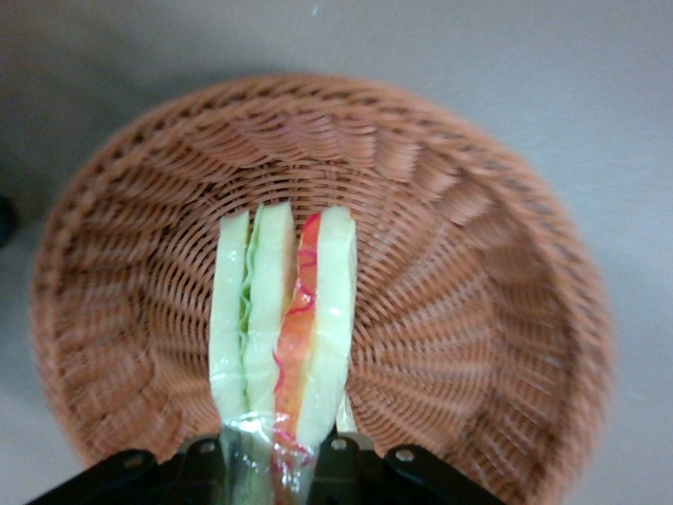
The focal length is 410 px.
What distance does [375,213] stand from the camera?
0.215 metres

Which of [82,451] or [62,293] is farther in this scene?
[82,451]

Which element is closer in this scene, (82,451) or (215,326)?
(215,326)

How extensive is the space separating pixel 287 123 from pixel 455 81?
9.1cm

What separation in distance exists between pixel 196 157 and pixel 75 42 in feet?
0.343

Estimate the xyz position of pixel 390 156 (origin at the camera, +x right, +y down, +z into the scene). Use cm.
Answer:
(2.4, -4.7, 19.0)

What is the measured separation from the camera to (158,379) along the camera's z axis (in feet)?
0.833

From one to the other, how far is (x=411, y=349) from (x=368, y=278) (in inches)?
1.98

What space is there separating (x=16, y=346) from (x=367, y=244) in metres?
0.259

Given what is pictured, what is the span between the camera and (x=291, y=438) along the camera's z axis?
117mm

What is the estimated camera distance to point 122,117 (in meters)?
0.229

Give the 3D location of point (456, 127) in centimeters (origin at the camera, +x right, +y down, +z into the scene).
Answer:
(4.8, -5.3, 16.5)

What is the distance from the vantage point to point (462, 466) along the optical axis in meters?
0.243

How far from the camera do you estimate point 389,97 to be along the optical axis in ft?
0.536

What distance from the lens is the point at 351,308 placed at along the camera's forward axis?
0.447ft

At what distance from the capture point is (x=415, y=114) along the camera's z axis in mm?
164

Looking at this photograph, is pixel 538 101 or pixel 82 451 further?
pixel 82 451

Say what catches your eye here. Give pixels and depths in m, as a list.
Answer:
- sandwich [281,327]: 0.130 m
